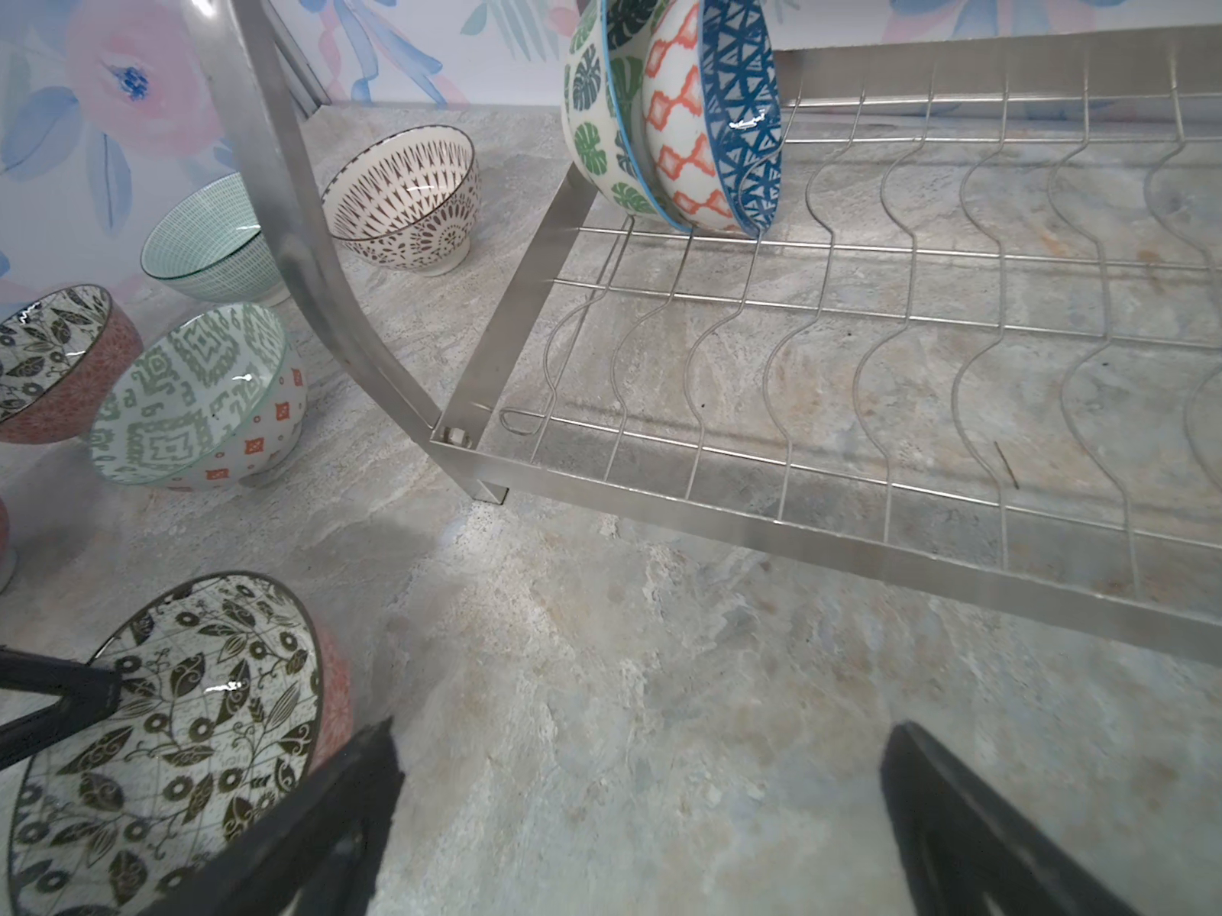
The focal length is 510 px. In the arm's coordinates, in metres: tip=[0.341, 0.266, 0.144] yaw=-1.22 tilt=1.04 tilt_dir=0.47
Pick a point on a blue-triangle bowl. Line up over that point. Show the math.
Blue-triangle bowl: at (742, 119)
Going straight down, the gripper lands at: (701, 778)
Offset right in the image ≈ 0.054 m
Offset up in the image ≈ 0.314 m
Image right, in the arm's axes = (cos(yaw), sin(yaw)) = (cos(-1.22), sin(-1.22)) = (0.344, -0.939)
Image up, in the arm's axes = (-sin(yaw), cos(yaw)) = (0.939, 0.344)
Move = offset right · image right + offset up · image up = 0.054 · (0.344, -0.939) + 0.314 · (0.939, 0.344) = (0.313, 0.057) m
New position = tip + move = (0.341, 0.266) + (0.313, 0.057) = (0.654, 0.323) m
Distance to move = √(0.313² + 0.057²) = 0.318 m
Lined up before moving (within 0.02 m)? 0.318 ≥ 0.02, so no
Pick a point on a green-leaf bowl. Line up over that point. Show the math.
Green-leaf bowl: at (593, 119)
Going straight down, the gripper lands at: (701, 778)
Offset right in the image ≈ -0.022 m
Offset up in the image ≈ 0.249 m
Image right, in the arm's axes = (cos(yaw), sin(yaw)) = (cos(-1.22), sin(-1.22)) = (0.344, -0.939)
Image up, in the arm's axes = (-sin(yaw), cos(yaw)) = (0.939, 0.344)
Move = offset right · image right + offset up · image up = -0.022 · (0.344, -0.939) + 0.249 · (0.939, 0.344) = (0.226, 0.106) m
New position = tip + move = (0.341, 0.266) + (0.226, 0.106) = (0.567, 0.372) m
Distance to move = √(0.226² + 0.106²) = 0.250 m
Lined up before moving (within 0.02 m)? 0.250 ≥ 0.02, so no
